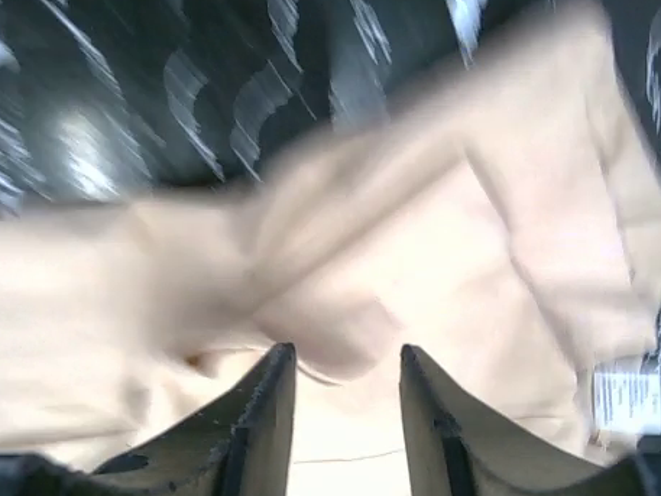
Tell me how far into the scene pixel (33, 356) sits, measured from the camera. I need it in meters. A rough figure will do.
Depth: 0.25 meters.
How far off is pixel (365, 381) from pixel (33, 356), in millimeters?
That's roughly 148 millimeters.
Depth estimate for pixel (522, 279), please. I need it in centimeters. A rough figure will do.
26 centimeters.
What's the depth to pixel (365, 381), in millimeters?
About 261 millimeters.
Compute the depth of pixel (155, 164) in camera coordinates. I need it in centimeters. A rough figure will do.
I'd say 23 centimeters.
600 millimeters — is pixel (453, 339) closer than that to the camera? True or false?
True.
